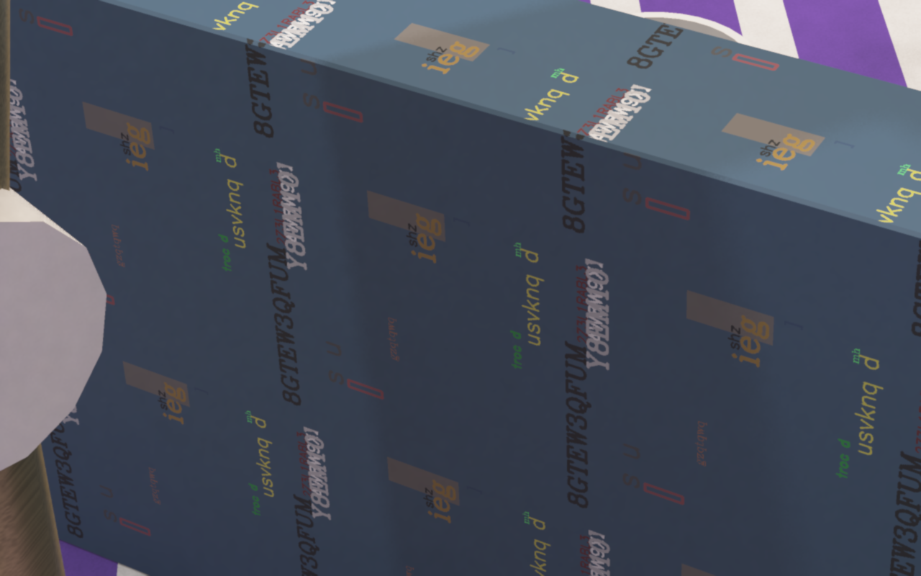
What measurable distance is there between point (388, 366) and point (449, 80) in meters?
0.088

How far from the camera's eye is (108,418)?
0.705 meters

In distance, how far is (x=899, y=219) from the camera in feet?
1.731

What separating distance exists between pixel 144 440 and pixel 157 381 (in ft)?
0.083

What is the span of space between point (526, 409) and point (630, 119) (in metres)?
0.088

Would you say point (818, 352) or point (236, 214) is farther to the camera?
point (236, 214)

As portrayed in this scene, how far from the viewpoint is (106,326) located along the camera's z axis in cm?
68.2

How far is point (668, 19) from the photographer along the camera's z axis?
80.1cm

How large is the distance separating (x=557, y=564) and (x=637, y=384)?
0.071m

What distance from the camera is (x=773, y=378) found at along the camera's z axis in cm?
56.7

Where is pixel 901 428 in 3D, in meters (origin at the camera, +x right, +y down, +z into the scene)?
(0.096, 0.031, 0.556)

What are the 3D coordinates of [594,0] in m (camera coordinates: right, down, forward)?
(0.052, -0.111, 0.982)

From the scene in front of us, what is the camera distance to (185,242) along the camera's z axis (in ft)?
2.118

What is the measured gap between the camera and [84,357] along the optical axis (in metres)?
0.544

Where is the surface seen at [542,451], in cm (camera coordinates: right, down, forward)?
(2.0, 4.0, 62.0)

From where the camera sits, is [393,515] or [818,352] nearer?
[818,352]

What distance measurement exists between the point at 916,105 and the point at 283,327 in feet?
0.576

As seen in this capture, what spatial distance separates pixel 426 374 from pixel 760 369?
0.096m

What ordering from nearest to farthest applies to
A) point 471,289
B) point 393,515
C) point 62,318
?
point 62,318 < point 471,289 < point 393,515

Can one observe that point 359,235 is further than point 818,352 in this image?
Yes

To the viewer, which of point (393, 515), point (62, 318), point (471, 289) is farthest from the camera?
point (393, 515)

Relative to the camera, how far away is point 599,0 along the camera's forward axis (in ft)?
3.221

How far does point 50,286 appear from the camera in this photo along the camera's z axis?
0.528 m
